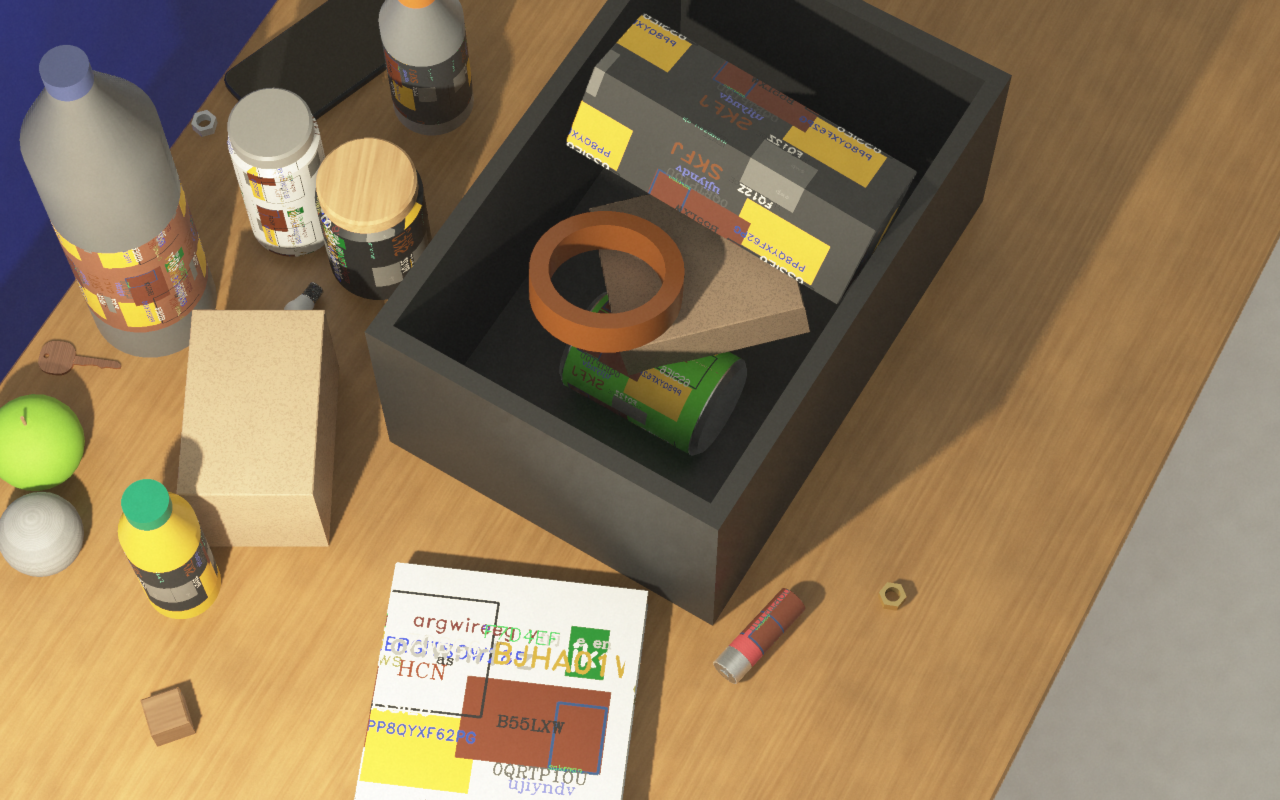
Q: Which of the nut at (202, 117) and the bottle at (167, 550) is the camera farther from?
A: the nut
Q: Tell me how far into the scene the box at (260, 427) sits, measured from the camera. In m, please.
A: about 1.70 metres
Q: What's the camera's distance to point (615, 523) in m?
A: about 1.68 metres
Q: Point (671, 264) and point (185, 121): which of them is farther from the lens?
A: point (185, 121)
Q: Does point (179, 109) lie farther from the camera than point (645, 604)?
A: yes
